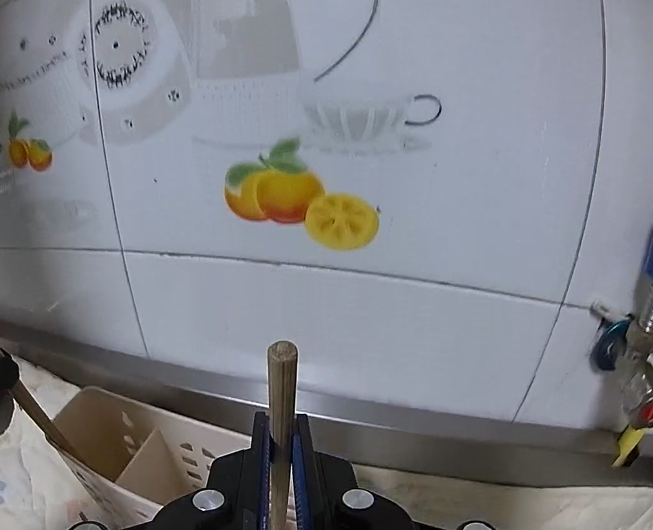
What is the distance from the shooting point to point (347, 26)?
0.191m

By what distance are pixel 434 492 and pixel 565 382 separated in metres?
0.141

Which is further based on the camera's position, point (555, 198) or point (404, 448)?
point (404, 448)

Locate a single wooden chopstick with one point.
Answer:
(281,391)

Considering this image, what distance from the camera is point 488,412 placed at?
27.8 cm

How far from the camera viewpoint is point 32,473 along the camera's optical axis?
286 mm

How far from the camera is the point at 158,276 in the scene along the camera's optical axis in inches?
11.40

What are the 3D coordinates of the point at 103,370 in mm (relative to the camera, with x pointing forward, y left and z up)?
(315, 210, -95)

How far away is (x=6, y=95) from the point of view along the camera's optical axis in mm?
239

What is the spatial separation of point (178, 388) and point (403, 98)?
27.8 cm

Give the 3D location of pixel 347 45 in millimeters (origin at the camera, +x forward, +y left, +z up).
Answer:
(196, -15, 125)

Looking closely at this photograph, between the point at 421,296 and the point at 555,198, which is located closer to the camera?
the point at 555,198

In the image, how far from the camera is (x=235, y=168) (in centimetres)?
24.1

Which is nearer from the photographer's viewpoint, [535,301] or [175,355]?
[535,301]

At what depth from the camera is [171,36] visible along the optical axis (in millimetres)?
207

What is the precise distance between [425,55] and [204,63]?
0.130 m

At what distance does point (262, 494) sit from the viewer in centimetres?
7.6

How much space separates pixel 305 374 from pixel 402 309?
0.097 m
